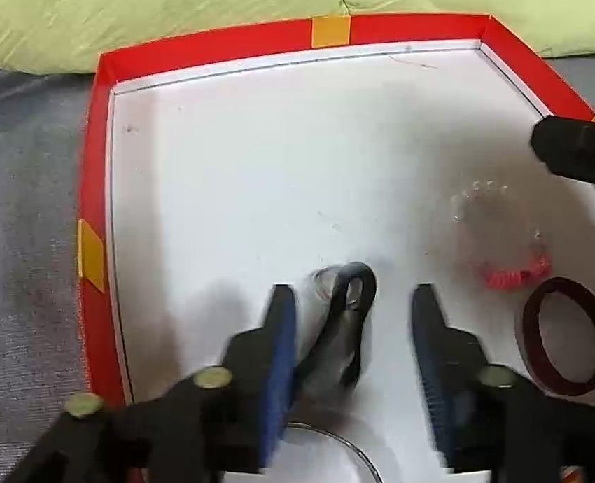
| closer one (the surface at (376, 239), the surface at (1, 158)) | the surface at (376, 239) |
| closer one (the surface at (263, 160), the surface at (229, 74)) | the surface at (263, 160) |
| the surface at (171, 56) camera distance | 22.3 centimetres |
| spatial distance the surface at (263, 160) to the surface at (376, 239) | 6.7 centimetres |
